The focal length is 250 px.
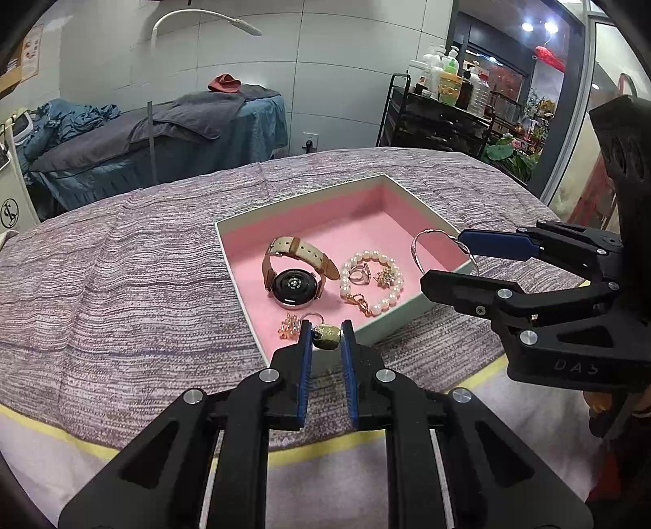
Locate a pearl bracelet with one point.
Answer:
(372, 281)

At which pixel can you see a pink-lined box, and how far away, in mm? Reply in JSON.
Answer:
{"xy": [407, 195], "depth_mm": 253}

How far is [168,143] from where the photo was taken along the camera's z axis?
0.59 m

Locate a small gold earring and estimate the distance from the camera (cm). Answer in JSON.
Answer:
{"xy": [326, 337], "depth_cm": 11.9}

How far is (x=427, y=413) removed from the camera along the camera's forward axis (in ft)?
0.21

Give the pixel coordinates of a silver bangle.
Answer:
(440, 252)

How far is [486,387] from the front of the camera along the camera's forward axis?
0.504ft

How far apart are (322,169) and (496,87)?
5261 millimetres

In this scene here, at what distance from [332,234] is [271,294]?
98 millimetres

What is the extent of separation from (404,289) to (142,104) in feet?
6.12

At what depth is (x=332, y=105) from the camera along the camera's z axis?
111.8 centimetres

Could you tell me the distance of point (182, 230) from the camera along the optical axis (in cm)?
26.8

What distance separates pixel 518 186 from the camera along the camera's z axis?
0.42 metres

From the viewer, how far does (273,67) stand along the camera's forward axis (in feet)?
3.22

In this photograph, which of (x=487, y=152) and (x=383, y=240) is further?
(x=487, y=152)

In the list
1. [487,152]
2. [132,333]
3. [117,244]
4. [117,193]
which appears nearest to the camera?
[132,333]

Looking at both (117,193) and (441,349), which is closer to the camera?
(441,349)

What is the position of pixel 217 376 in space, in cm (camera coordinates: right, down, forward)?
(-8.0, 8.5, 16.0)

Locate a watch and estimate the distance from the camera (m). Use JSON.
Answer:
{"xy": [294, 277], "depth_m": 0.221}

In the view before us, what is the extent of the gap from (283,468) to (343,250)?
0.20 m

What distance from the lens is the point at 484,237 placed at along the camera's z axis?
0.14 metres

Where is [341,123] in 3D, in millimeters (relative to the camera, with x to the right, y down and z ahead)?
(85, -740, 1188)
